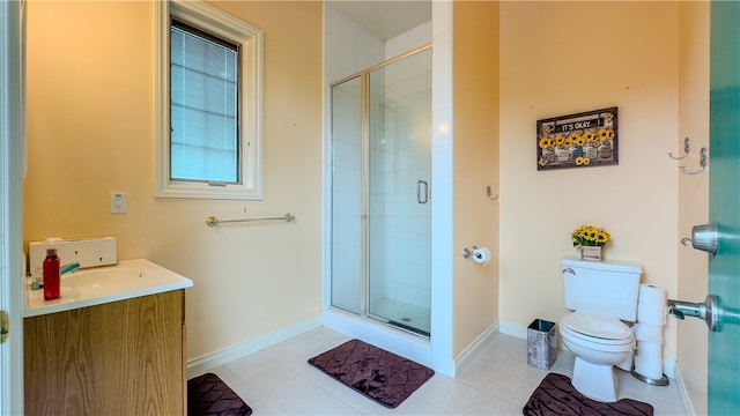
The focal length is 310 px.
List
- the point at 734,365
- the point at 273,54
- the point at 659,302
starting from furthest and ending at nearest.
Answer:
the point at 273,54, the point at 659,302, the point at 734,365

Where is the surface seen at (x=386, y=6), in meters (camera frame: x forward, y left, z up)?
(2.73, -0.15, 1.81)

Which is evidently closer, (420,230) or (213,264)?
(213,264)

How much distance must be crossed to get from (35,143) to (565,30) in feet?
10.9

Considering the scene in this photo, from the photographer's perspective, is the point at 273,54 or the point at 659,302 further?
the point at 273,54

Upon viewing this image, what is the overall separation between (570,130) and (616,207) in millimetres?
632

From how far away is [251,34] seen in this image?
2168 millimetres

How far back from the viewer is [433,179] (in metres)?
2.01

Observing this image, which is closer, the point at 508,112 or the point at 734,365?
the point at 734,365

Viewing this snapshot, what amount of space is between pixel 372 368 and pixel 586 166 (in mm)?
2070

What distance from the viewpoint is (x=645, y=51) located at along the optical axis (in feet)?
6.63

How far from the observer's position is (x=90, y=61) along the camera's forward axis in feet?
5.09

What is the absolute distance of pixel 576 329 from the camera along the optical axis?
1.75 meters

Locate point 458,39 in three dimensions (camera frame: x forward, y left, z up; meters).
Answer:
(1.98, -0.57, 1.09)

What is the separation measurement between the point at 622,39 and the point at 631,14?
6.2 inches

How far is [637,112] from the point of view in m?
2.04

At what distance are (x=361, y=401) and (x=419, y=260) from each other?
1226 mm

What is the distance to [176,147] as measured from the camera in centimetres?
192

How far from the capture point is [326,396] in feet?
5.72

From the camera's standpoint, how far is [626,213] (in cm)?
209

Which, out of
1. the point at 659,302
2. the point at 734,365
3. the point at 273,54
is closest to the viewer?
the point at 734,365

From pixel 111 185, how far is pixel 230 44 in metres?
1.24

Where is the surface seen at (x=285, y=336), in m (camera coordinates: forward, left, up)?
(2.42, 0.67, -1.02)
